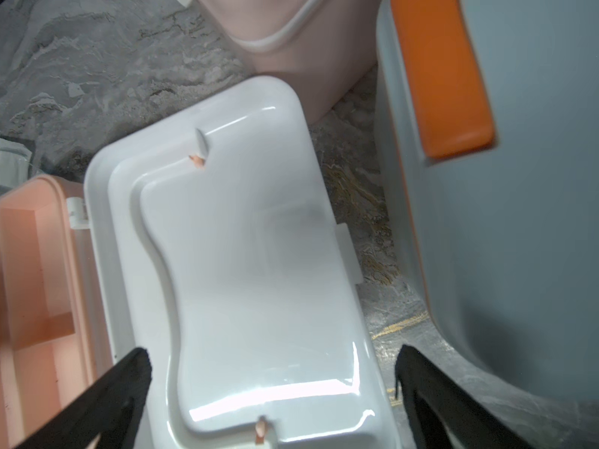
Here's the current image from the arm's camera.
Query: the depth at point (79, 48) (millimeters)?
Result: 341 mm.
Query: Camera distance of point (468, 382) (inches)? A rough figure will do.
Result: 9 in.
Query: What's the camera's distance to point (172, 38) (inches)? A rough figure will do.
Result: 12 in.
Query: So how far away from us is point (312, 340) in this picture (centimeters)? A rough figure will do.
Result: 16 cm.
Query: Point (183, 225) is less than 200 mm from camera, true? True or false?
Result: True.
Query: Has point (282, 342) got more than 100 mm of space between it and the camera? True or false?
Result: True.
